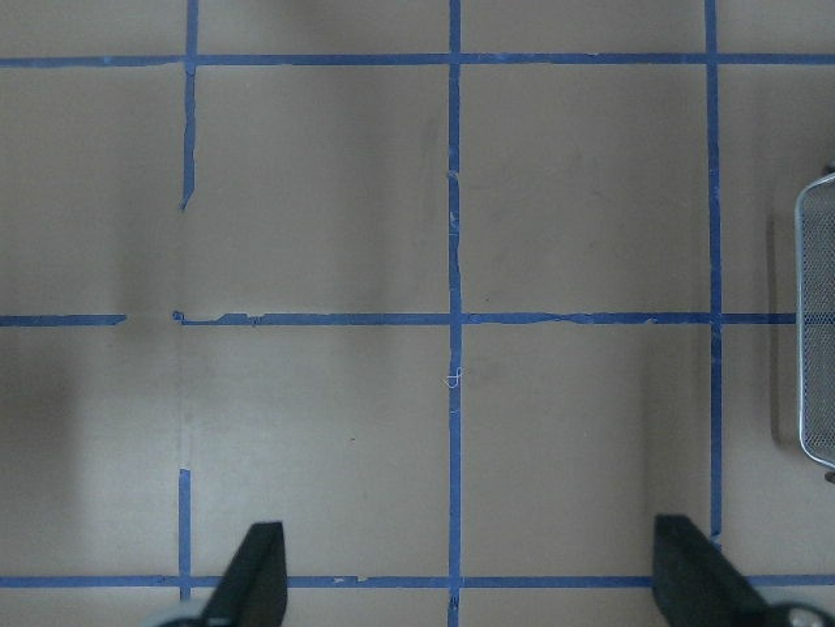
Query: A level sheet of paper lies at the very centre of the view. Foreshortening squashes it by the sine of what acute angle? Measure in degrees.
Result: 89
